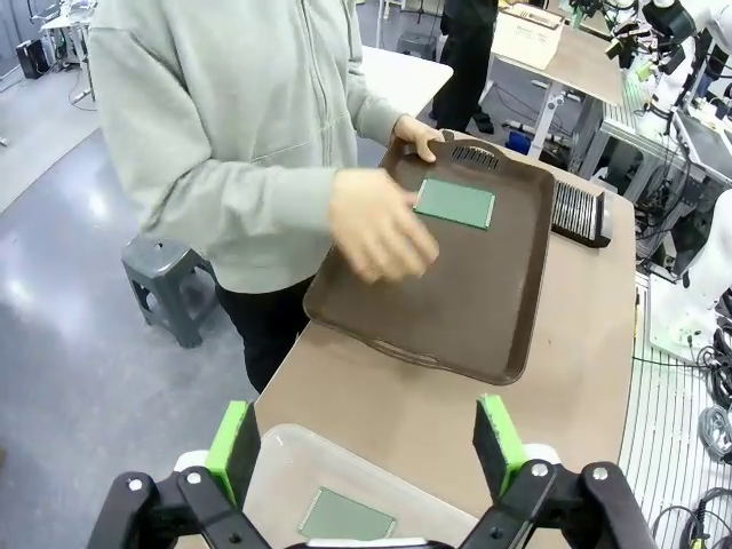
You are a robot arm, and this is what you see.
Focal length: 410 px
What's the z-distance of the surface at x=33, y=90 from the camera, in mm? 3114
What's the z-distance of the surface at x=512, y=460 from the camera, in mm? 103
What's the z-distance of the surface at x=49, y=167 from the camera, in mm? 2314
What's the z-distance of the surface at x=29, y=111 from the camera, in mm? 2832
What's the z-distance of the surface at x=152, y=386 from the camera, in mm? 1474
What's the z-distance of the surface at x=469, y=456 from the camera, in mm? 576
